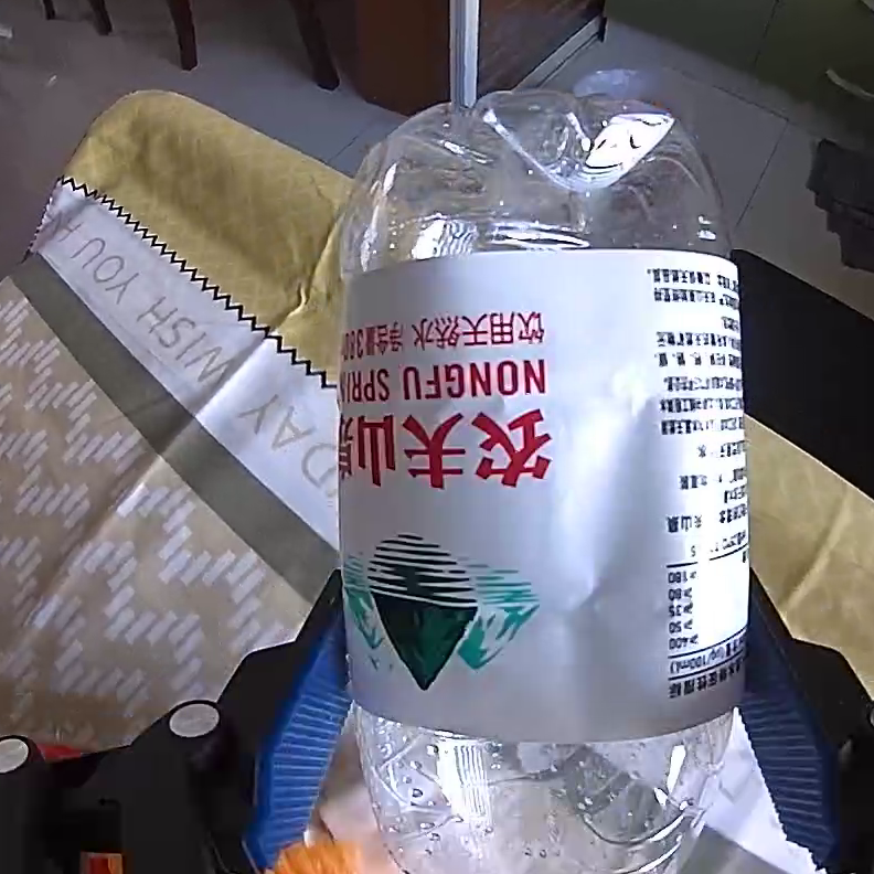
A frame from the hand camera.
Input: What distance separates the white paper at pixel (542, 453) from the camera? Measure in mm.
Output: Roughly 79 mm.
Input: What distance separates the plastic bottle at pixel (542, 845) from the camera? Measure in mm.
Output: Roughly 88 mm.
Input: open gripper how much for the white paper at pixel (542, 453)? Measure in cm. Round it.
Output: Close to 6 cm.
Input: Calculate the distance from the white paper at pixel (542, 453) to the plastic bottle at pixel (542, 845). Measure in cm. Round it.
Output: Somewhere around 6 cm.
